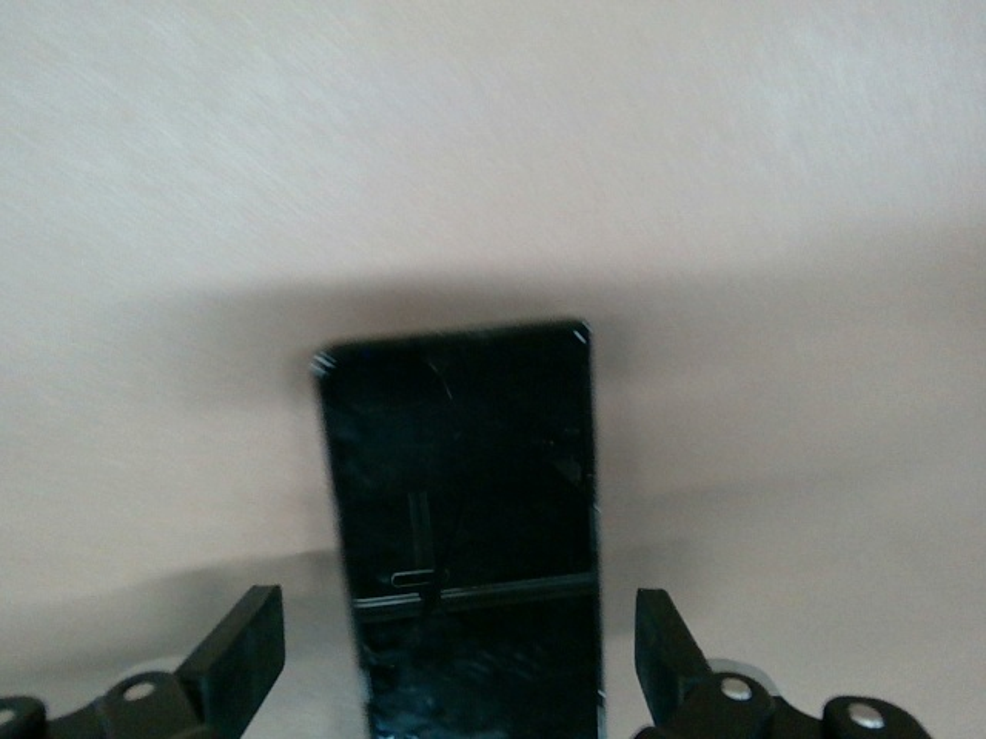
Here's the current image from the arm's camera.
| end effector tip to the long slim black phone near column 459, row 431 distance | 2.1 in |
